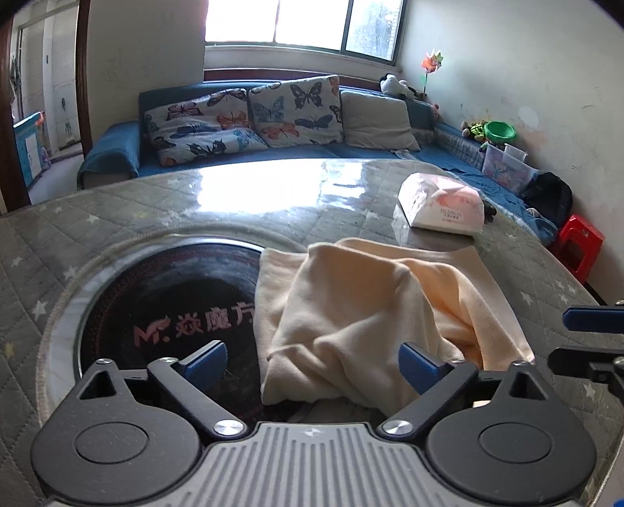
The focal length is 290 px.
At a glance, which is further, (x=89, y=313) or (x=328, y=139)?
(x=328, y=139)

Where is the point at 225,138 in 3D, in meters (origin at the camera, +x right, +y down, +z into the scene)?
(-0.481, -0.722, 1.382)

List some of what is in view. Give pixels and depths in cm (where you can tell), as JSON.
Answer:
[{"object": "blue sofa", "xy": [286, 154]}, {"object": "red stool", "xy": [582, 245]}, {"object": "crumpled cream garment", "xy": [362, 312], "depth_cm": 21.1}, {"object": "round black inset", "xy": [163, 312], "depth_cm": 23.9}]

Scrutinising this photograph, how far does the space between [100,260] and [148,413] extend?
300mm

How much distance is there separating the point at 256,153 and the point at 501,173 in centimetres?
170.0

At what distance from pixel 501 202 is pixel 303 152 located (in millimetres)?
1248

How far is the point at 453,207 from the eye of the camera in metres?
0.39

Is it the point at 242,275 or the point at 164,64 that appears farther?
the point at 164,64

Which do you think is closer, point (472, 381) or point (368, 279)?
point (472, 381)

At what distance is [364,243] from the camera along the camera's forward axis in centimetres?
30.7

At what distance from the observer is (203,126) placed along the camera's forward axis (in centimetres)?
137.1

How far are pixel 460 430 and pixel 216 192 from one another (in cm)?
43.1

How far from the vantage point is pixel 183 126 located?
4.330ft

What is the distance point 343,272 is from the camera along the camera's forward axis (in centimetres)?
22.5

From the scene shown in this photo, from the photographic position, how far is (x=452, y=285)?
0.24 meters

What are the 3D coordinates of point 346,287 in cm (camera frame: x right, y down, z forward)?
(2.4, 1.0, 22.2)

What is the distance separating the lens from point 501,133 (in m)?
1.71

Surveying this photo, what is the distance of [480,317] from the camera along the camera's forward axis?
20.2 cm
